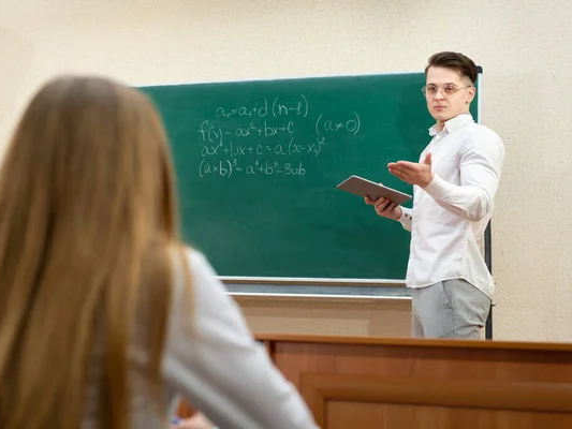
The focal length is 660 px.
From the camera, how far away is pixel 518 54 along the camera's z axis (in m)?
3.28

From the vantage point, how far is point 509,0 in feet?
10.9

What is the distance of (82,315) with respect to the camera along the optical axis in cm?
75

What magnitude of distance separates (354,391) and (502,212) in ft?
5.23

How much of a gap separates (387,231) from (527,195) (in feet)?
2.25

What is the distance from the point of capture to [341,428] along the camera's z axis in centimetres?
195

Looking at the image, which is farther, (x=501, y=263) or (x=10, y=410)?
(x=501, y=263)

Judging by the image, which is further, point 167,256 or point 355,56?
point 355,56

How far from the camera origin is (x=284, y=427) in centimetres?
83

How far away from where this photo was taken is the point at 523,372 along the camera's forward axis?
1879mm

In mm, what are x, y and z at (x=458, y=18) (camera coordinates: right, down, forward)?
(870, -986, 3348)

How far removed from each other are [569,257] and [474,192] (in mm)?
1107

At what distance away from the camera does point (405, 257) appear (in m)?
3.17

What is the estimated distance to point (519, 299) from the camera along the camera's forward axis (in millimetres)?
3156

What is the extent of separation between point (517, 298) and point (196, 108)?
6.20ft

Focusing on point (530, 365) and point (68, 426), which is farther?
point (530, 365)

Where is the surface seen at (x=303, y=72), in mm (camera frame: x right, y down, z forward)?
(91, -754, 3510)

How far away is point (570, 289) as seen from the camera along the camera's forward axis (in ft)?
10.2

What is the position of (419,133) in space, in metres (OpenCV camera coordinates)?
(0.65, -0.39, 3.23)

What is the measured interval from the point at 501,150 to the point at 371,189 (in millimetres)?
526

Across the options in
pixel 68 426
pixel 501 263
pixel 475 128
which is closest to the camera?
pixel 68 426

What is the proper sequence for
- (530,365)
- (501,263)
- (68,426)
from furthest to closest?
1. (501,263)
2. (530,365)
3. (68,426)

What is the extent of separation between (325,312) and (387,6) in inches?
63.3
